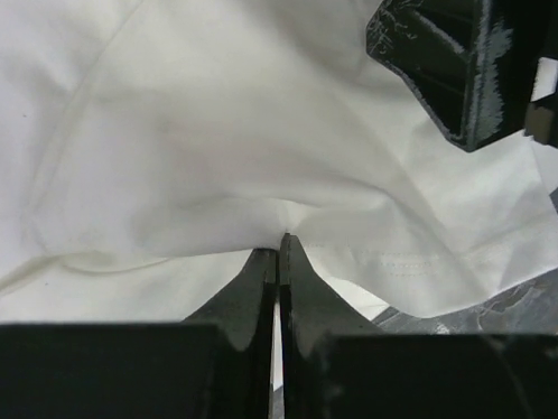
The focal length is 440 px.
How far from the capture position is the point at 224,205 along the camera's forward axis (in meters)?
0.171

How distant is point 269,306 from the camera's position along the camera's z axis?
0.091m

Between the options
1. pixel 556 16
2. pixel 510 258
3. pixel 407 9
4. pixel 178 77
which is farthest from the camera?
pixel 510 258

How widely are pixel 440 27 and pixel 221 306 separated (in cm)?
9.8

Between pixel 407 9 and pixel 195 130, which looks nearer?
pixel 407 9

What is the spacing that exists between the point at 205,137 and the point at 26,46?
0.217 ft

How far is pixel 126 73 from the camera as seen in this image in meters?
0.156

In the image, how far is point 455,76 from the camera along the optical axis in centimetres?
12.7

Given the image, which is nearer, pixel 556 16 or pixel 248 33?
pixel 556 16

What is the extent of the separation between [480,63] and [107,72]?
0.122m

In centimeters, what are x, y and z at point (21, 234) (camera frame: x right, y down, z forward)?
(-9.5, 0.9, 16.2)

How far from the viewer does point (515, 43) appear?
0.097 metres

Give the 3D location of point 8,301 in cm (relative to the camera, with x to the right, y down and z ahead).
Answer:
(-10.6, 3.6, 17.2)

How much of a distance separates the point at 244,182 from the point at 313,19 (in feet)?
0.223

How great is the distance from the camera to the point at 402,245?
7.13 inches

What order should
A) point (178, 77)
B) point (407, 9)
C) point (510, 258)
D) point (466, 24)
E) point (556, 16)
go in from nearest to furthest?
1. point (556, 16)
2. point (466, 24)
3. point (407, 9)
4. point (178, 77)
5. point (510, 258)

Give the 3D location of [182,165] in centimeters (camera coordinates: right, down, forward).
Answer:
(-3.6, -1.7, 16.4)

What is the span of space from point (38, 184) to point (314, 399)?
0.150m

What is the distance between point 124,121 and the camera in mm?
158

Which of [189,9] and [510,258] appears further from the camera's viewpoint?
[510,258]

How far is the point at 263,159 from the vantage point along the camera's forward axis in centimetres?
16.9

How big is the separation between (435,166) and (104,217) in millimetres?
132

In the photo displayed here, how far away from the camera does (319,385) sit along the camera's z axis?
33 millimetres
